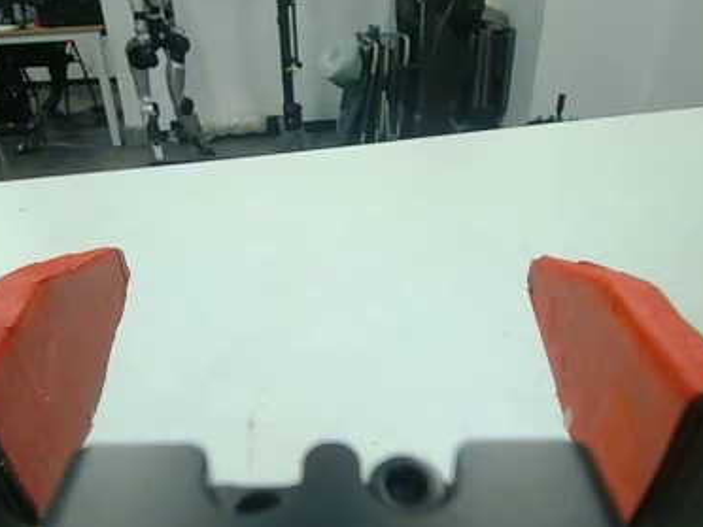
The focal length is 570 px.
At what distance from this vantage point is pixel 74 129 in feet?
11.482

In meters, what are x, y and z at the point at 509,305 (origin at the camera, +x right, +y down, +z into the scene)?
(0.101, 0.027, 0.367)

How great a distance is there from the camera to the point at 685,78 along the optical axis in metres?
2.924

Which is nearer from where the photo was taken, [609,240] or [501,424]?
[501,424]

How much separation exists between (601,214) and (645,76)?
283.5cm

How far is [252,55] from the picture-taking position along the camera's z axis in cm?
316.4

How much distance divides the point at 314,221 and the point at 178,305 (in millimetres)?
166

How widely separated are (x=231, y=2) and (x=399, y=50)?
938 millimetres

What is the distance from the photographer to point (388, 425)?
0.861ft

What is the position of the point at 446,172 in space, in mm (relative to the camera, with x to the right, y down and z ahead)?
(101, -96, 623)

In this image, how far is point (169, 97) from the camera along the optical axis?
276.5 centimetres

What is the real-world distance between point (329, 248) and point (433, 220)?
0.352ft

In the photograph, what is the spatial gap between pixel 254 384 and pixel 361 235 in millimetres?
207

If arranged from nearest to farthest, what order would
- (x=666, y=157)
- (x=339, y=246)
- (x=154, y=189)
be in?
(x=339, y=246) < (x=154, y=189) < (x=666, y=157)

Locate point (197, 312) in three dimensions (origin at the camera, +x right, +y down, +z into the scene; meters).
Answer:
(-0.096, 0.031, 0.350)

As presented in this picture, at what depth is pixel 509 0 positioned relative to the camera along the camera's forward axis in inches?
119.55

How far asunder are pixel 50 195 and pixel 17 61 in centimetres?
322.1

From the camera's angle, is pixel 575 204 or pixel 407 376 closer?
pixel 407 376

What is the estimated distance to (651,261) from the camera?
0.423 m

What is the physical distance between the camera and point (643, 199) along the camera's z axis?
54.8 cm

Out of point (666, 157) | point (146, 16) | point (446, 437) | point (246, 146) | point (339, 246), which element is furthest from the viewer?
point (246, 146)

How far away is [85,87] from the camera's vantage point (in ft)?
11.249

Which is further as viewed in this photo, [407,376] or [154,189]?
[154,189]
